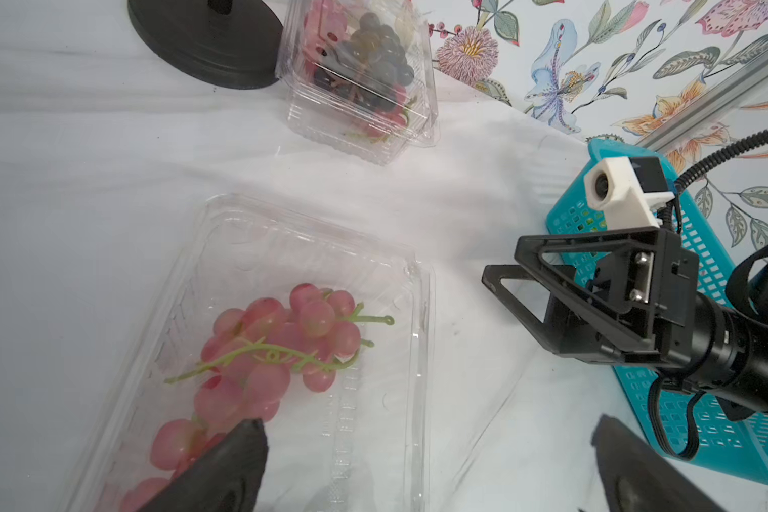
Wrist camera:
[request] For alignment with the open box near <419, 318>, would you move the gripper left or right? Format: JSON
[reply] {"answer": "left"}
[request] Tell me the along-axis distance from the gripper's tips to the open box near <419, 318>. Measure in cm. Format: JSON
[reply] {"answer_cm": 15.8}
